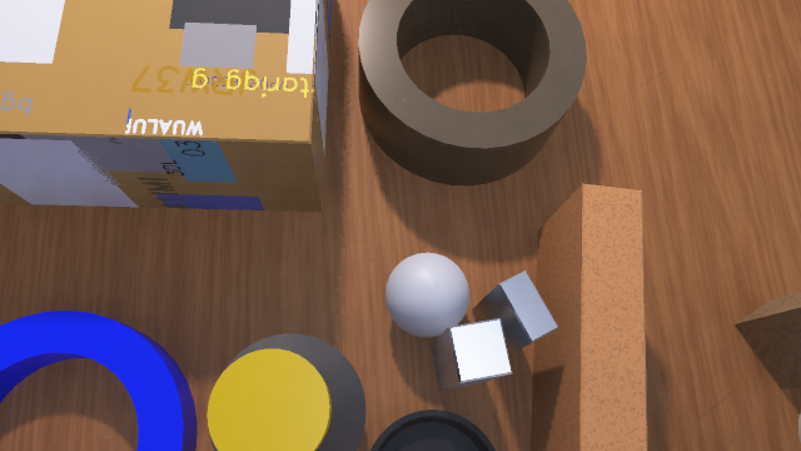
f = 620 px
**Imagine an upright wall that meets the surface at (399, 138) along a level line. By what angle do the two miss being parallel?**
0 degrees

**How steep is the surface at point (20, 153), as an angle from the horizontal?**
90 degrees

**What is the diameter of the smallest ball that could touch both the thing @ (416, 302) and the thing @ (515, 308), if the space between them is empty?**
5 mm

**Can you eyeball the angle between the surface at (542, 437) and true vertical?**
0 degrees

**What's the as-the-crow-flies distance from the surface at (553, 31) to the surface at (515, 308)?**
146 mm

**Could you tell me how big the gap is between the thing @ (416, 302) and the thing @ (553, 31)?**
46 mm

